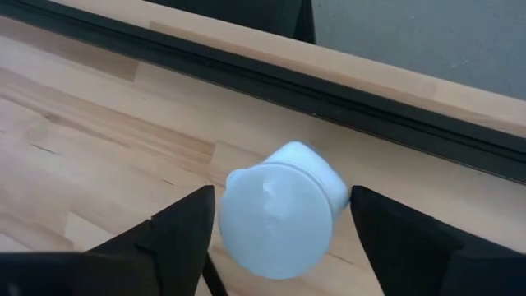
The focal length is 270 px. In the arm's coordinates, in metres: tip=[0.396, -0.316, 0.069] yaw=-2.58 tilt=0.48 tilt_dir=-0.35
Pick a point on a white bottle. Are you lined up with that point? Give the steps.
White bottle: pixel (285, 198)
Spot straight below the gripper: (286, 194)
Gap right in the picture ≈ 0.003 m
Gap up in the picture ≈ 0.001 m
Picture right, in the arm's axes = (cos(yaw), sin(yaw)) = (cos(-2.58), sin(-2.58)) = (-0.846, -0.533)
Picture up, in the arm's axes = (-sin(yaw), cos(yaw)) = (0.533, -0.846)
Move = gap right · picture right + gap up · picture up = 0.003 · (-0.846, -0.533) + 0.001 · (0.533, -0.846) = (-0.002, -0.002) m
Target = tip + move = (0.396, -0.316) + (-0.002, -0.002) = (0.394, -0.318) m
Distance to move = √((-0.002)² + (-0.002)²) = 0.003 m
Lined up (within 0.02 m)? 0.003 < 0.02, so yes
